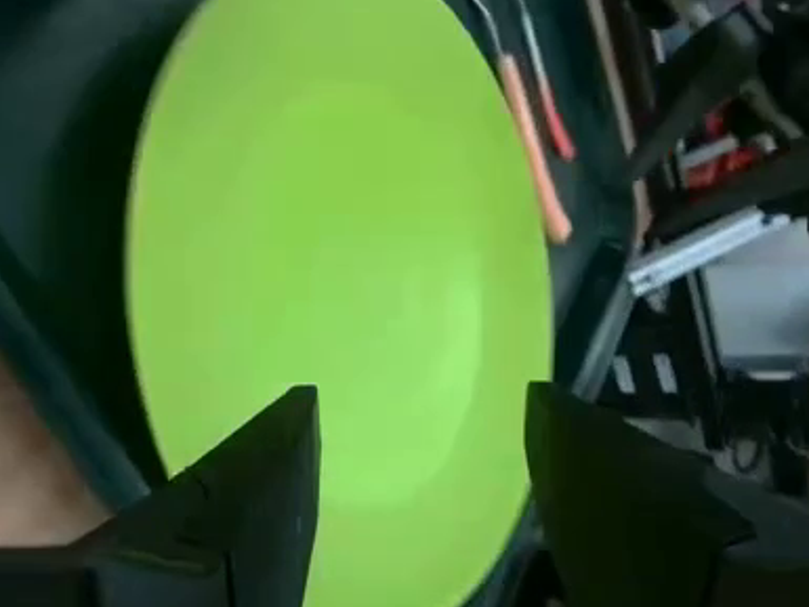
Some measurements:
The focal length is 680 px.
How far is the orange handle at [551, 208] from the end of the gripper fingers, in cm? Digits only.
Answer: 31.4
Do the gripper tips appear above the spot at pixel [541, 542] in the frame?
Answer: yes
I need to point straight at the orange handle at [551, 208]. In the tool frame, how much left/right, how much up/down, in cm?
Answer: right: 10.1; down: 3.2
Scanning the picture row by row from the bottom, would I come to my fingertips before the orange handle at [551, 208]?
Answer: yes
